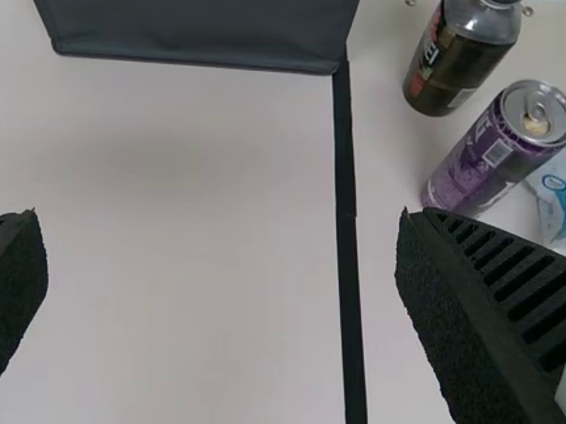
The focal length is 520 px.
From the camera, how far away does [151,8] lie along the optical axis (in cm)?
46.8

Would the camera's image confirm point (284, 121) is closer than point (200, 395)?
No

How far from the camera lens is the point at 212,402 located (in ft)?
1.33

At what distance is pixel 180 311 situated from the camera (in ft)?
1.40

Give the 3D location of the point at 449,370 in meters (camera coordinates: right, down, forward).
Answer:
(0.028, 0.027, 0.089)

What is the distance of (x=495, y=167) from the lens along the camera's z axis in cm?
38.6

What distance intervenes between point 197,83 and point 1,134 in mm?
194

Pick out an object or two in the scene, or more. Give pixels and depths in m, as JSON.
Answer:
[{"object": "purple can", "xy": [493, 152], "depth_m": 0.376}, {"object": "bottle", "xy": [465, 40], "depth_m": 0.432}]

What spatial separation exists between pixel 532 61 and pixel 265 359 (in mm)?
445

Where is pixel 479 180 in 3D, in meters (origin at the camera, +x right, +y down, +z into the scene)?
(0.153, -0.025, 0.408)

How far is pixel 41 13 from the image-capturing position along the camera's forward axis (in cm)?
47.1

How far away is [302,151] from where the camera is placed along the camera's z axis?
1.645 feet

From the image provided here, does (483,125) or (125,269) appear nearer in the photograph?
(483,125)

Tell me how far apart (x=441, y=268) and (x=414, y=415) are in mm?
368

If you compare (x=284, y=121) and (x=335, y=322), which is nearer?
(x=335, y=322)

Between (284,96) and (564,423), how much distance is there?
48.5cm

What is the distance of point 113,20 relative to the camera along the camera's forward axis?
0.48 m

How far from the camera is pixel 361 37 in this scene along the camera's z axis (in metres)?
0.57
